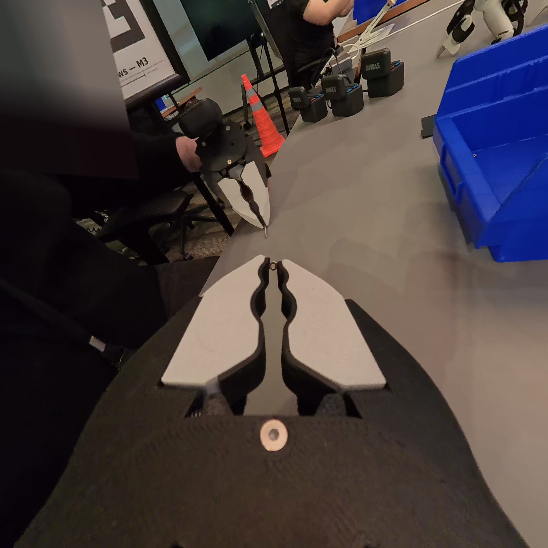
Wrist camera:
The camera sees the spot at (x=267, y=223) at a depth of 35.7 centimeters.
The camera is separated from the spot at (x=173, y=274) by 39.1 centimeters.
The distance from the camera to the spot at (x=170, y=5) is 369.9 centimeters.
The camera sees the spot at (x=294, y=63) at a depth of 177.6 centimeters.
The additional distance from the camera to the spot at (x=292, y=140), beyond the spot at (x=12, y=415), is 43.7 centimeters.
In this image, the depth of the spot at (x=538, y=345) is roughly 15.1 centimeters.
